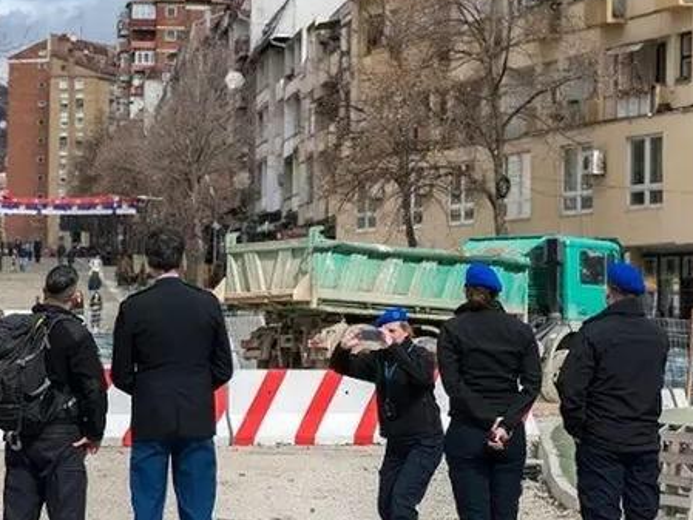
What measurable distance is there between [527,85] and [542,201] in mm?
3395

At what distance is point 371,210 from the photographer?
61597mm

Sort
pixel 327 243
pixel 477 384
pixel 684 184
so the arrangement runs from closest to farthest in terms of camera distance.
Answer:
pixel 477 384 → pixel 327 243 → pixel 684 184

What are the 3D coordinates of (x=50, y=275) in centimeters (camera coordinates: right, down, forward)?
(-148, 8, 931)

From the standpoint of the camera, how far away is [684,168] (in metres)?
47.5

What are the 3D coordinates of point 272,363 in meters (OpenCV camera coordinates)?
(-1.28, 1.79, 32.30)

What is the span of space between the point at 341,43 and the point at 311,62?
24.7ft

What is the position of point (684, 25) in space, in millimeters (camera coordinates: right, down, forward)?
(8712, -6047, 48523)

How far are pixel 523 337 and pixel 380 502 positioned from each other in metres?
2.49

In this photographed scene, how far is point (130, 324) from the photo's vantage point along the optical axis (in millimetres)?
9279

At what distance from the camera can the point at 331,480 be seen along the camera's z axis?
1952cm

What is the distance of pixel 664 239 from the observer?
48.2 m

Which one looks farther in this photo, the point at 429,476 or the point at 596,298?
the point at 596,298

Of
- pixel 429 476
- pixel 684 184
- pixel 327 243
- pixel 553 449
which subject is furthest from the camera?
pixel 684 184

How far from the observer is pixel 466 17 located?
50.2m

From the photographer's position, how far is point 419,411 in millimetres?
11625

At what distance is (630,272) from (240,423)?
14058mm

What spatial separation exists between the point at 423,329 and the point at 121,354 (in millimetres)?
21678

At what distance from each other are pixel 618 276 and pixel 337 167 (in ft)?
142

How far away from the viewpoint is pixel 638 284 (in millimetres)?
9550

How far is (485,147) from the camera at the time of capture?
168 feet

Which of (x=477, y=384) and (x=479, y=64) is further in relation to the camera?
(x=479, y=64)
